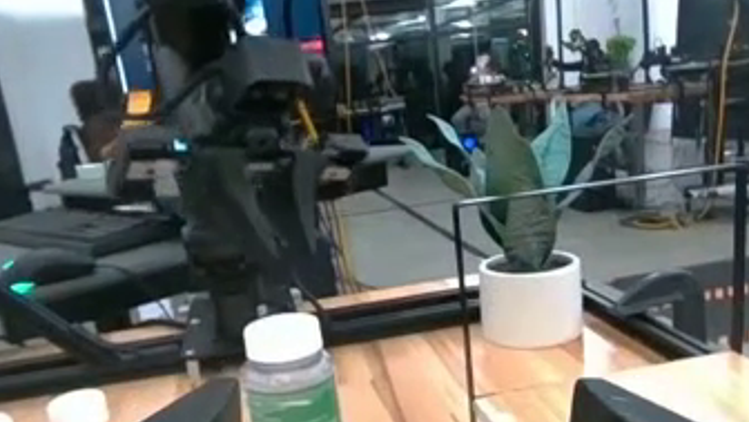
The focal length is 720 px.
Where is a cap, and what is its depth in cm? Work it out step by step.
Position in the image: (279, 336)
Opposite edges: (247, 344), (319, 332)
Size in the image = √((319 − 247)² + (344 − 332)²) = 73 px
Real size ≈ 4.7 cm
Distance = focal length × real size / size in the image = 720 × 4.7 / 73 = 46.4 cm
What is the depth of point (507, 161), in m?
0.636
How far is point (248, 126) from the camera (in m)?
0.477
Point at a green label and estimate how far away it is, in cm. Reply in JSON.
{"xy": [295, 418], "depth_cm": 45.8}
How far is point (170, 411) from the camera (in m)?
0.091
